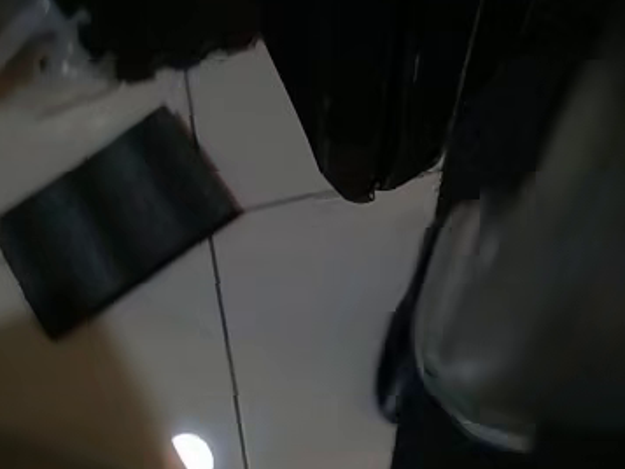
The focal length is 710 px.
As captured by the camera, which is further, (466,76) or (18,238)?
(18,238)

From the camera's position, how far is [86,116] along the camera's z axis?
733mm

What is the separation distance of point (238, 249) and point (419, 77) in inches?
26.22

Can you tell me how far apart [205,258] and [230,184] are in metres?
0.080

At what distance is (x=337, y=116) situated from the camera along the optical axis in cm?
7.7

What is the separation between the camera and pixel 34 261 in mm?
746

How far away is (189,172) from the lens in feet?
2.429

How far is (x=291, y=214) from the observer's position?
73.1 cm

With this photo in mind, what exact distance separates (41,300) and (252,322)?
227 millimetres

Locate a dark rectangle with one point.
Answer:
[111,244]

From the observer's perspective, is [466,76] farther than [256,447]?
No

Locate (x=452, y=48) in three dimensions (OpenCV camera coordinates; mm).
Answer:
(13, -17, 65)

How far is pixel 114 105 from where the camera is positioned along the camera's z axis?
73.4 cm

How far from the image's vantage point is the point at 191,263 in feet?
2.397

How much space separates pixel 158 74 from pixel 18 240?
0.749 feet

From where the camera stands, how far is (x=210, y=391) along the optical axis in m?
0.721

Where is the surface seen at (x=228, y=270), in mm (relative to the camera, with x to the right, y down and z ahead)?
(-85, 37, 725)
